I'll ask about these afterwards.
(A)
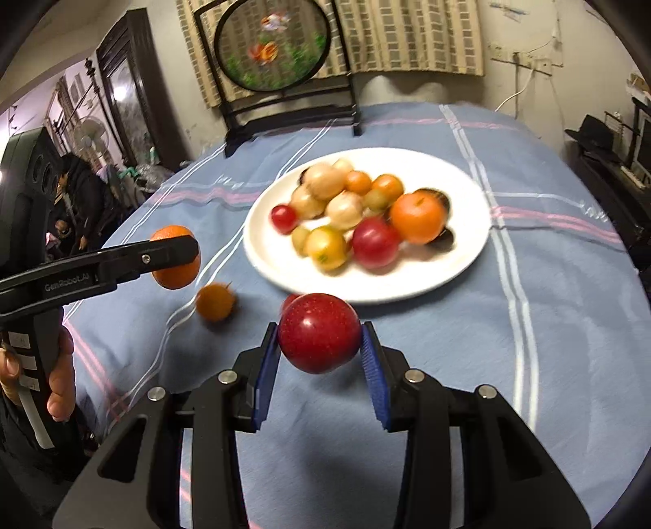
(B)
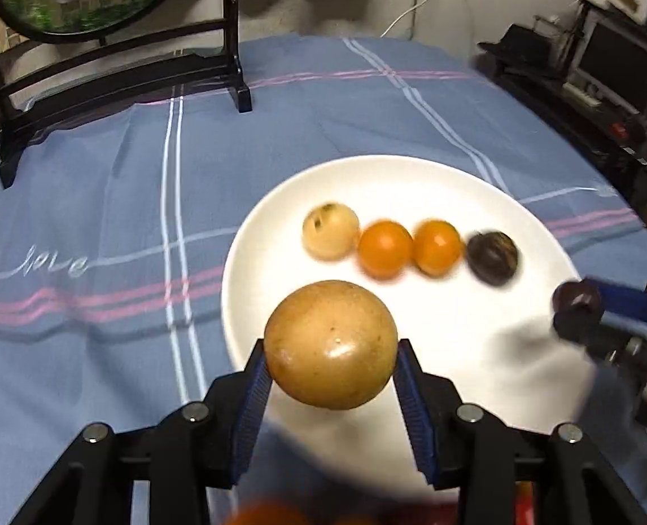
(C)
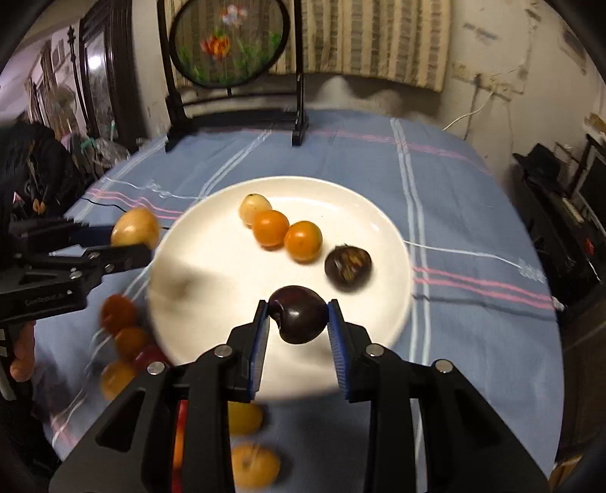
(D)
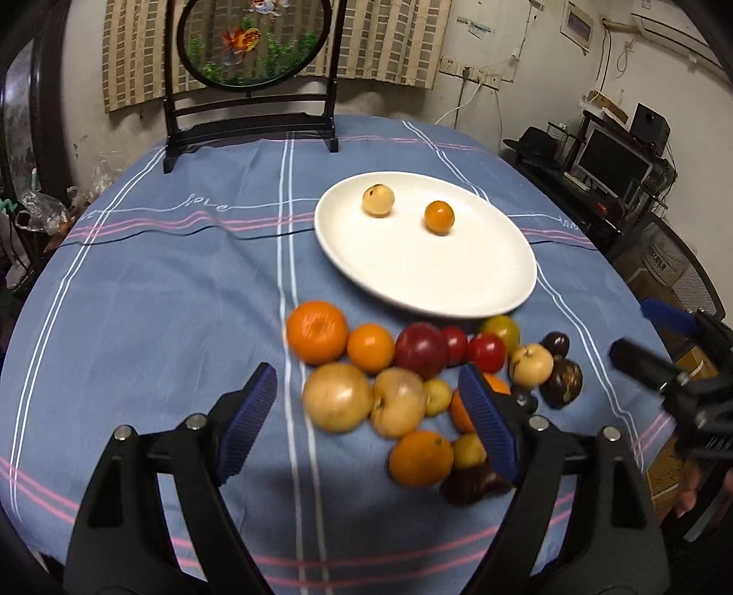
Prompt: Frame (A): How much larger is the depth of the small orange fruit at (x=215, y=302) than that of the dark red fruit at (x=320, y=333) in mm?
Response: 101 mm.

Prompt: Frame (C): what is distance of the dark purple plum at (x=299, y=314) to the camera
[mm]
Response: 109 mm.

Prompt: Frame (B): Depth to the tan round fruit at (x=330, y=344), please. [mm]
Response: 104 mm.

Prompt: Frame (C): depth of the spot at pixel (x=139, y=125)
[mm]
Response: 1202 mm.

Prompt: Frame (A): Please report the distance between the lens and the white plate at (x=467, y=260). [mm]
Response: 167 mm.

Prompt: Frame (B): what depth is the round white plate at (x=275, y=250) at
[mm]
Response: 234 mm.

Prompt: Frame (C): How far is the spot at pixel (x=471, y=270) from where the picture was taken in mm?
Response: 213 mm.

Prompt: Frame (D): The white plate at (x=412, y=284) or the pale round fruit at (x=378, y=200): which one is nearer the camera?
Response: The white plate.

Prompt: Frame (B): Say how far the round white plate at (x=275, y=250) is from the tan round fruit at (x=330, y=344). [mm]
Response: 139 mm.

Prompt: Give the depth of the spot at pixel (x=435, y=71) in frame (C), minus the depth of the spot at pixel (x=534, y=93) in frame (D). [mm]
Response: -417 mm.

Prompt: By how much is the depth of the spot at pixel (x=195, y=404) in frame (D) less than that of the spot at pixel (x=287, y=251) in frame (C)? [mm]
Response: 85 mm.

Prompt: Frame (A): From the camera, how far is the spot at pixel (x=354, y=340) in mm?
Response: 109 mm.

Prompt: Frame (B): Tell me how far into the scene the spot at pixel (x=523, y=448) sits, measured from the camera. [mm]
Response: 64 mm.

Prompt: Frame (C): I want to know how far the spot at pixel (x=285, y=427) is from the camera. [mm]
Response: 137 mm.

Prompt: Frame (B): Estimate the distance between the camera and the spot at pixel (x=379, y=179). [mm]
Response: 283 mm.

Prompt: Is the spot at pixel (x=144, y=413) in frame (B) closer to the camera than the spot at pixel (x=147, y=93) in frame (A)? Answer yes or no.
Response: Yes.

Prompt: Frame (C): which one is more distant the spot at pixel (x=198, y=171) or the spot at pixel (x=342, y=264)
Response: The spot at pixel (x=198, y=171).

